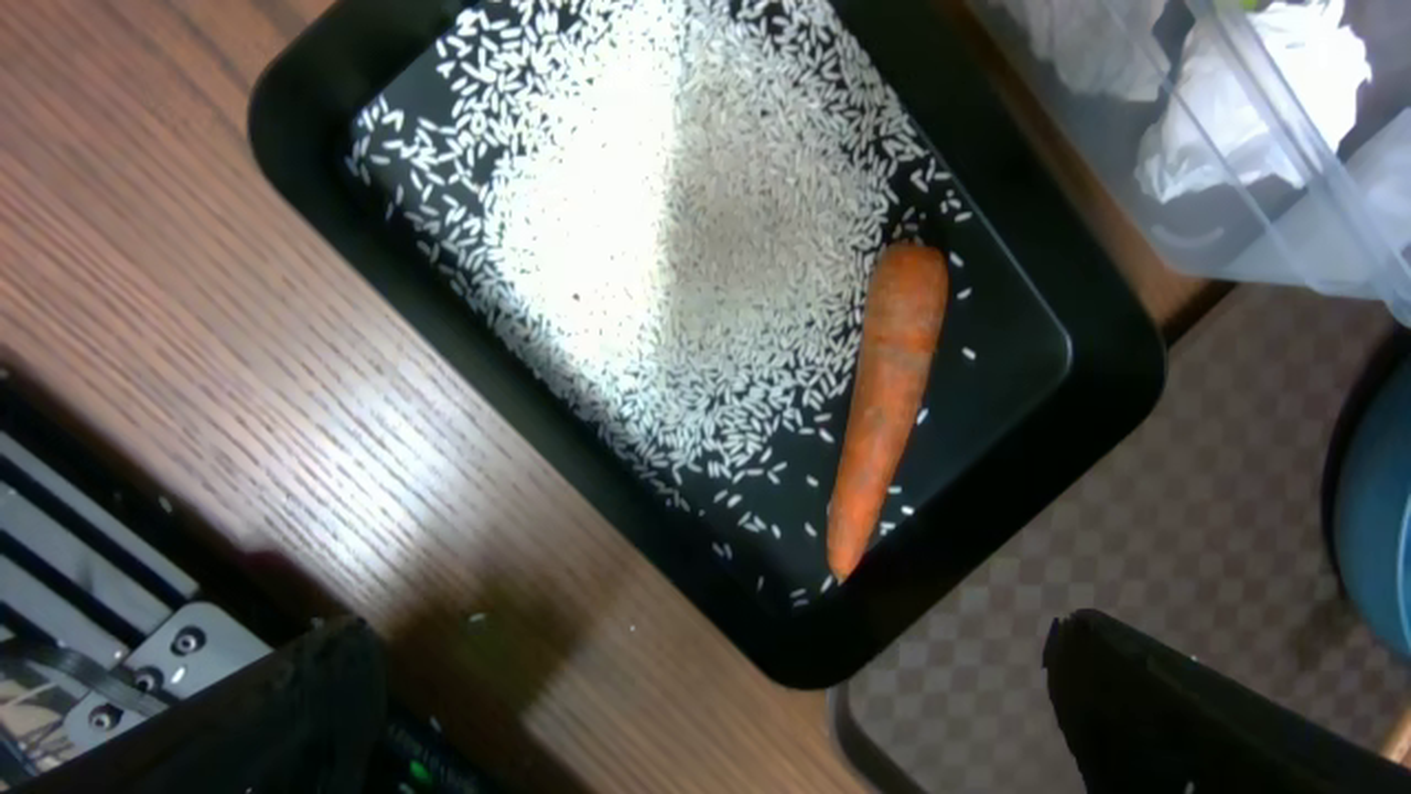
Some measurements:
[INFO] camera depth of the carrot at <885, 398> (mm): 259
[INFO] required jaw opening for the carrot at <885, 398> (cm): 2.5
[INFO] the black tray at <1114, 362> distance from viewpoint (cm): 27.3
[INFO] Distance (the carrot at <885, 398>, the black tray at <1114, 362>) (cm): 9.4
